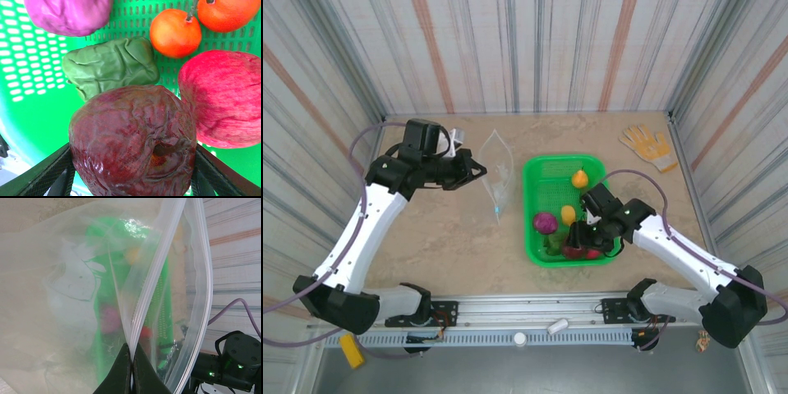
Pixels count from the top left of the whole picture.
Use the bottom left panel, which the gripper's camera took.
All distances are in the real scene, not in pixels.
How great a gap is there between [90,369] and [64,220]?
33.0 centimetres

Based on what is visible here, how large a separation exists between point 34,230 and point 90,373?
0.315m

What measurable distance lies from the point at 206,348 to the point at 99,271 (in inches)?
26.65

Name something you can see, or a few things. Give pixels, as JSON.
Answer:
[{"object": "zipper", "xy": [153, 275]}]

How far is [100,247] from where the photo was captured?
1.217 feet

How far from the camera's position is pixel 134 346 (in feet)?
0.284

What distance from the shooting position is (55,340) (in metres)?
0.319

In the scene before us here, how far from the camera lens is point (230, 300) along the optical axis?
683mm

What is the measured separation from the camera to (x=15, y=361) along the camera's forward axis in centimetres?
28.7

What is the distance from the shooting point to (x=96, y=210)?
0.392 meters

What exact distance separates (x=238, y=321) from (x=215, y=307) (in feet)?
0.337

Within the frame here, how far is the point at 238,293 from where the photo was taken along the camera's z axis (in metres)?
0.662

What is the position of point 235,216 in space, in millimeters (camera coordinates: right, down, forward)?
(440, -323, 649)

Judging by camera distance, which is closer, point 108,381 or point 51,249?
point 108,381

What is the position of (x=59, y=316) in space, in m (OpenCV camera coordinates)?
(-0.143, 0.043, 0.324)

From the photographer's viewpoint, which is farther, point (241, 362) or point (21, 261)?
point (21, 261)

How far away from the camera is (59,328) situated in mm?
323

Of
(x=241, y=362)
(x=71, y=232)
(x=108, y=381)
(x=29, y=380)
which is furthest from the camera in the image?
(x=71, y=232)
